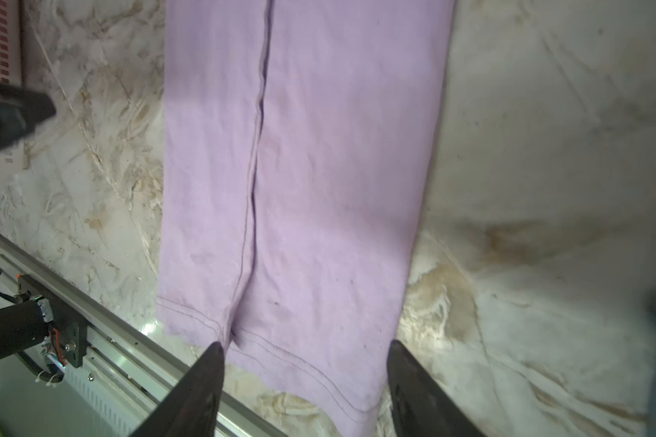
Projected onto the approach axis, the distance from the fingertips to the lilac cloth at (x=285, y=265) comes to 3.8 in.
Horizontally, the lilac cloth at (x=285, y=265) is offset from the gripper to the left.
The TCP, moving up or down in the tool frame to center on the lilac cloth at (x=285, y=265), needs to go 1.4 in down.
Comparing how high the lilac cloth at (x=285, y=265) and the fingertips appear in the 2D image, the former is higher.
